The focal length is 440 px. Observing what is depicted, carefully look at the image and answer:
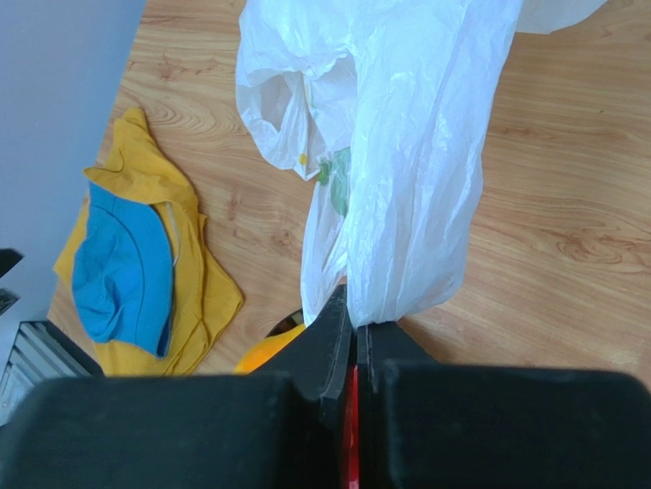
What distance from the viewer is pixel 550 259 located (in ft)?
1.115

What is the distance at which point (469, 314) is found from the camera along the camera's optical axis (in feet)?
1.216

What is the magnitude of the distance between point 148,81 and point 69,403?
72.3cm

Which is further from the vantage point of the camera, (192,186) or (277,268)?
(192,186)

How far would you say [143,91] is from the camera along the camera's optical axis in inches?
26.36

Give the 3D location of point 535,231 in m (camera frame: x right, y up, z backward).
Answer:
(0.173, 0.010, -0.348)

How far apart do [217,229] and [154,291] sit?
4.49 inches

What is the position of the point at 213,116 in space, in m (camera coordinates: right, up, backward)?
(-0.144, 0.166, -0.578)

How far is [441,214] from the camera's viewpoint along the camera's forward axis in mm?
110

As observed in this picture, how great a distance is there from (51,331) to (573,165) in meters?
0.785

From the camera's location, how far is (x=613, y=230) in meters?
0.318

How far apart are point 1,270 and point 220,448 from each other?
457 mm

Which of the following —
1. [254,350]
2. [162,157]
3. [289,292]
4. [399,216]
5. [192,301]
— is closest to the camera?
[399,216]

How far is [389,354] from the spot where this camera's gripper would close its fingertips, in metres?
0.065

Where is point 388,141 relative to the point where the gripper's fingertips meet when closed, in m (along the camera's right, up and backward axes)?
(0.006, 0.042, 0.041)

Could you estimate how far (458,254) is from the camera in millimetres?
115

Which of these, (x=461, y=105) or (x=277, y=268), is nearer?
(x=461, y=105)

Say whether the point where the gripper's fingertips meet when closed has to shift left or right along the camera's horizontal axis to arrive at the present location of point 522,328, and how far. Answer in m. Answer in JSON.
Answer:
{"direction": "right", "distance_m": 0.151}

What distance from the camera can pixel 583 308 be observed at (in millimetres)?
323

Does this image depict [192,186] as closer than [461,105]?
No

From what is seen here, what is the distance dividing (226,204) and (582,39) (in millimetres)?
408

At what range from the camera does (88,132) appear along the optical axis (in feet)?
2.444

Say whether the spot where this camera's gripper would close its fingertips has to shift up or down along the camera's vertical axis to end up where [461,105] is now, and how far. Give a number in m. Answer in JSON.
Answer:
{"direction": "up", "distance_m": 0.053}

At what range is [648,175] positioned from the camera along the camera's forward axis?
1.014 feet

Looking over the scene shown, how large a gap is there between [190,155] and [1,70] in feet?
1.009

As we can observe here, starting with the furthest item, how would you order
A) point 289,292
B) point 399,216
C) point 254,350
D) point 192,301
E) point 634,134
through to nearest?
point 192,301 → point 289,292 → point 254,350 → point 634,134 → point 399,216

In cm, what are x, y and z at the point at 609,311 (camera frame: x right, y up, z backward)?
(21.4, -5.0, -31.3)
